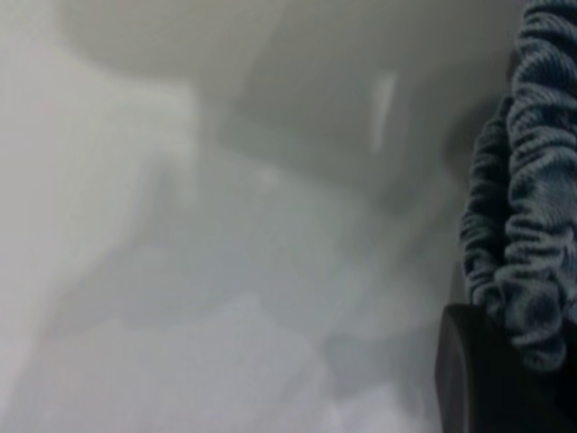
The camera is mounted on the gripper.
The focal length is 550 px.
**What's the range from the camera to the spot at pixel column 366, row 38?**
That's 147 millimetres.

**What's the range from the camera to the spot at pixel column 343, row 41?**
That's 147 millimetres.

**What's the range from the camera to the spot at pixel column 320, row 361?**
That's 168 millimetres.

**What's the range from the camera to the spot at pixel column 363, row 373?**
That's 171 millimetres.

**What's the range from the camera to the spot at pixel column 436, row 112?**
That's 155 millimetres.

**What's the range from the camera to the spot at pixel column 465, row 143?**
That's 159 millimetres.

